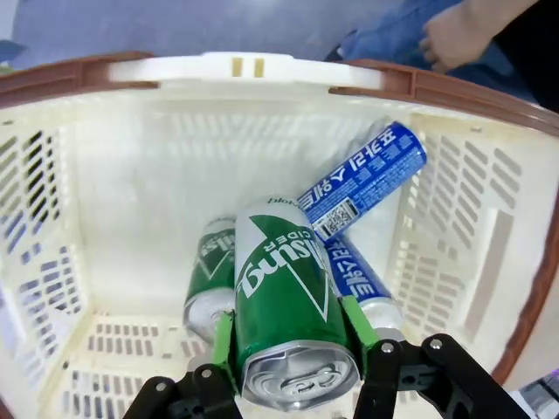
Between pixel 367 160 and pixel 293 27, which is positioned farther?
pixel 293 27

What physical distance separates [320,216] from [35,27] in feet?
4.073

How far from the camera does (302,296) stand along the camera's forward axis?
123 mm

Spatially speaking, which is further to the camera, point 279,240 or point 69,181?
point 69,181

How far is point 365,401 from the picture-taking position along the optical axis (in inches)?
3.05

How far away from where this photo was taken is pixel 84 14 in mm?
799

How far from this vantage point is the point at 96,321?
30.4 cm

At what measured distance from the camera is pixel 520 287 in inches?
6.79

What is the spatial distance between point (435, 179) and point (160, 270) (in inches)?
11.70

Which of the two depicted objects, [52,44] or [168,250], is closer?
[168,250]

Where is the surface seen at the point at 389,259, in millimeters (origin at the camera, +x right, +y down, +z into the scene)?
(135, 51, 355)

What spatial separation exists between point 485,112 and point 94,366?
0.357 metres

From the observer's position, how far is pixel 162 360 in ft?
0.901

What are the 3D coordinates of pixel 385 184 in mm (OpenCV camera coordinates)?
(104, -30, 282)

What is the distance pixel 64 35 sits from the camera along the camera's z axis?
0.809 metres

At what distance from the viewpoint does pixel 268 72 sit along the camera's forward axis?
101 millimetres

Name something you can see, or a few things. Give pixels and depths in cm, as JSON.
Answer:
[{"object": "green can", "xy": [288, 324], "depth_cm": 11.0}, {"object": "bare floor", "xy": [210, 33], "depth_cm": 91.6}]

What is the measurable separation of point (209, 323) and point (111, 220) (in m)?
0.165
